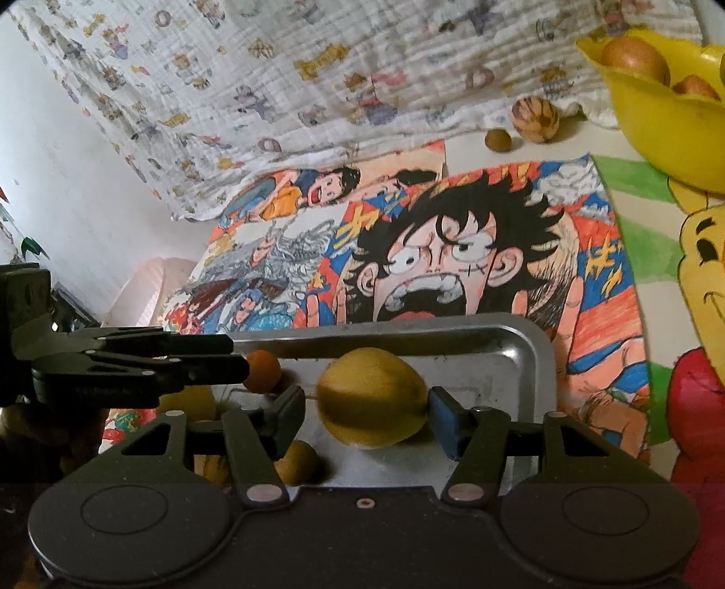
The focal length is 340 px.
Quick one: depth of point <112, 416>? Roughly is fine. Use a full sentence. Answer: Measured from the camera, point <112, 416> is 12 inches away.
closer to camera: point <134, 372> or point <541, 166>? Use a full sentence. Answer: Between point <134, 372> and point <541, 166>, the one that comes first in depth is point <134, 372>.
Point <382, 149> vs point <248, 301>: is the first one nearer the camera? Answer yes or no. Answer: no
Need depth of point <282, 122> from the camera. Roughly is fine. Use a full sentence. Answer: Point <282, 122> sits 17 inches from the camera.
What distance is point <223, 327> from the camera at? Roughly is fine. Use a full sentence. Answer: Judging by eye, point <223, 327> is 13 inches from the camera.
